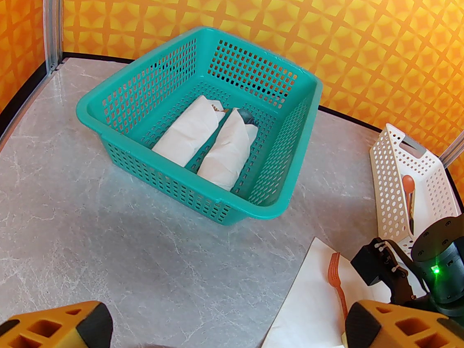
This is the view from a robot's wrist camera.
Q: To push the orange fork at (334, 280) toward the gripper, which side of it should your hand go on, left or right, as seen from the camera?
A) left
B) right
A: B
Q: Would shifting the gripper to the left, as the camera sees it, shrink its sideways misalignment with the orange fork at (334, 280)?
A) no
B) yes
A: A
